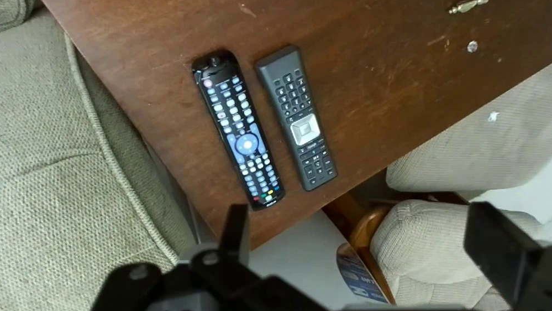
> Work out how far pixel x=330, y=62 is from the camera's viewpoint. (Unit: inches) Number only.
19.2
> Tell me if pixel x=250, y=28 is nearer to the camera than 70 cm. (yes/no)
Yes
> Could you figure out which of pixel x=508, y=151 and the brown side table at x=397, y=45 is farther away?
pixel x=508, y=151
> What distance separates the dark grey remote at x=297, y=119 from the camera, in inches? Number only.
18.8
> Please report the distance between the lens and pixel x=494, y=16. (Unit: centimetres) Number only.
54.6
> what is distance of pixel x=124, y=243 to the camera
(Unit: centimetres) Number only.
37.3
